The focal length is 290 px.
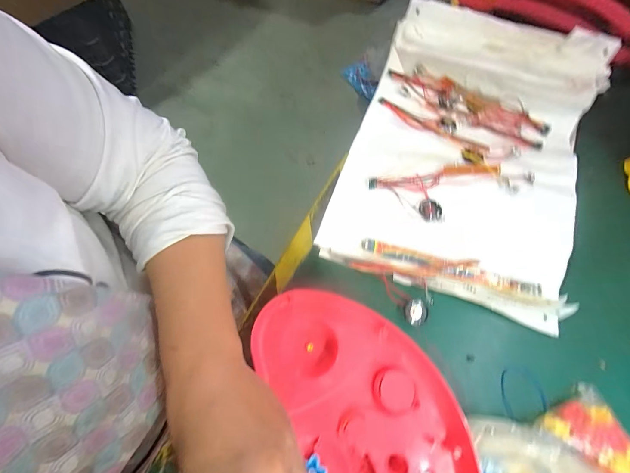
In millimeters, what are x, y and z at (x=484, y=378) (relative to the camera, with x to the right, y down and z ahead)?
(182, 152, 308)

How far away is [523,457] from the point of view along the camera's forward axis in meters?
0.248

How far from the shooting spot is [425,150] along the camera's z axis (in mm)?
385

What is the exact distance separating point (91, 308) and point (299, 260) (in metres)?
0.224

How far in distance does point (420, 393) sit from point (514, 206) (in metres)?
0.248

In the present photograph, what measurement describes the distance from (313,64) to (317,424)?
193.9cm

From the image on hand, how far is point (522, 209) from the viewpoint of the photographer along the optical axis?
1.153 feet

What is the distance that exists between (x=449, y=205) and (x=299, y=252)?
19.5cm

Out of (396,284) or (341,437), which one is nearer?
(341,437)

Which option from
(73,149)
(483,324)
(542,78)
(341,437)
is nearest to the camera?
(73,149)

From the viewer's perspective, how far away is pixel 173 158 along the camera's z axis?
25.2 centimetres

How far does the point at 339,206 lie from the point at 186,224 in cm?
19.0

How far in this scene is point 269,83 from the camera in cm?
192.1

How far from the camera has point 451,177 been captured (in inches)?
14.33

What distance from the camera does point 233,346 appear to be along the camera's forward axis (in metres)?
0.220

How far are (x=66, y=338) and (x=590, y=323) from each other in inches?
19.16

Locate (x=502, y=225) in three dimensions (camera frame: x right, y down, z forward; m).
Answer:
(0.226, -0.014, 0.347)

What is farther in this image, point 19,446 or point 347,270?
point 347,270

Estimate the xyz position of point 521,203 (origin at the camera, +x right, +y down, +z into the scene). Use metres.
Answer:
(0.254, -0.040, 0.354)

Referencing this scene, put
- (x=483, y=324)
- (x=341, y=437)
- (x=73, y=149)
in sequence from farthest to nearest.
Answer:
(x=483, y=324)
(x=341, y=437)
(x=73, y=149)

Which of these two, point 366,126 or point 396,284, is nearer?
point 396,284

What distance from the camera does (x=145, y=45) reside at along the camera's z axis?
4.846 ft

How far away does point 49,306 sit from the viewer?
14.9 centimetres
